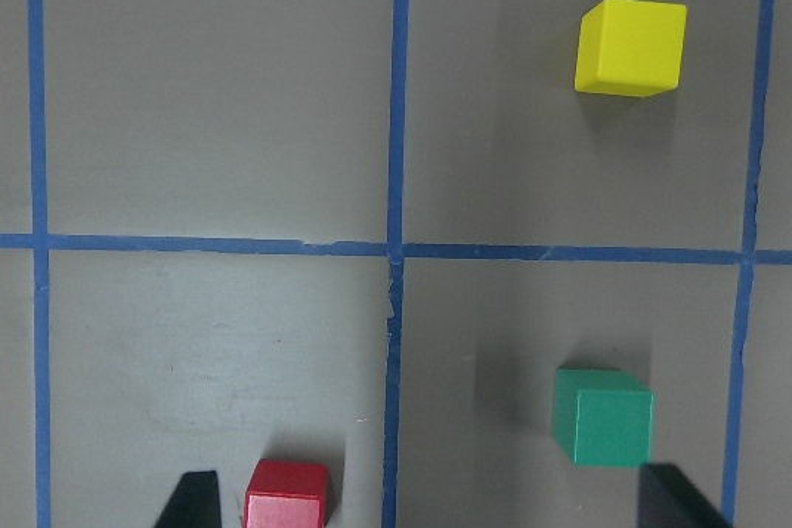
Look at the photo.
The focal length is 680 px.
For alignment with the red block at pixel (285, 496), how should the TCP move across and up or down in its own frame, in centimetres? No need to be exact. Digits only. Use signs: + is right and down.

-7, 14

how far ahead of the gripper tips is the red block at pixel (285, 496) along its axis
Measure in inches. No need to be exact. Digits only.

10

